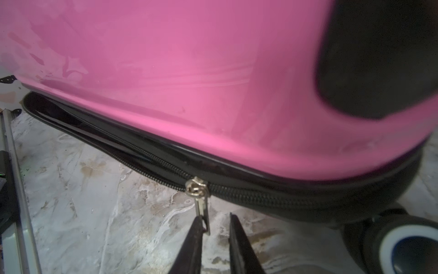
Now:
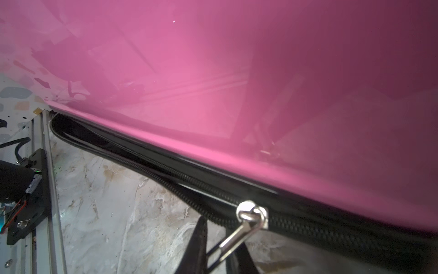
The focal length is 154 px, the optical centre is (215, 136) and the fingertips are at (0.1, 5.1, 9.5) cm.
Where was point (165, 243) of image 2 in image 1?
[151, 231]
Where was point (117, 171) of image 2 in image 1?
[96, 167]
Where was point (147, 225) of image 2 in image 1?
[131, 217]
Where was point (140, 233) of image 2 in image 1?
[124, 226]
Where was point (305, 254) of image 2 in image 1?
[283, 223]
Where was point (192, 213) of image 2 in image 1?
[178, 200]
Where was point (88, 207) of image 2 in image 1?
[65, 206]
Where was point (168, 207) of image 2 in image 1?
[153, 197]
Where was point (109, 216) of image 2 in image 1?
[89, 212]
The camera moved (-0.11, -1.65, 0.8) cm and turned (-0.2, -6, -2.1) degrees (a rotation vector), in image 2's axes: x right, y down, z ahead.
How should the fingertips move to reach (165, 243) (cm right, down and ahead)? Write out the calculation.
In image 1: (151, 231)
Lens distortion: small
Without the rotation = (151, 231) rotated by (0.2, 6, 2.1) degrees = (166, 225)
Shift in y = 225 - 243 = -18 px
Pixels from centre = 225 - 136 = 89 px
Depth = (focal length × move down - pixels from centre × move ahead) / shift = (154 × (-1.65) - 89 × 0.8) / (-18) = (-254.1 - 71.2) / (-18) = -325.3 / (-18) = 18.1 cm
Right of the camera ≈ -5.9 cm
Down from the camera ≈ 11.8 cm
Offset = (right, down, depth) - fingertips = (-5.9, 11.8, 18.1) - (0.1, 5.1, 9.5) = (-6.0, 6.7, 8.6) cm
Between the fingers? no
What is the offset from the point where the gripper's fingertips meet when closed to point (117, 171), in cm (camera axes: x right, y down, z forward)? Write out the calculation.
In image 1: (96, 167)
Lens distortion: small, but non-square pixels can throw off triangulation
Estimated depth ≈ 27.3 cm
Right of the camera ≈ -17.5 cm
Down from the camera ≈ 5.9 cm
Offset = (right, down, depth) - fingertips = (-17.5, 5.9, 27.3) - (0.1, 5.1, 9.5) = (-17.6, 0.8, 17.8) cm
Between the fingers? no
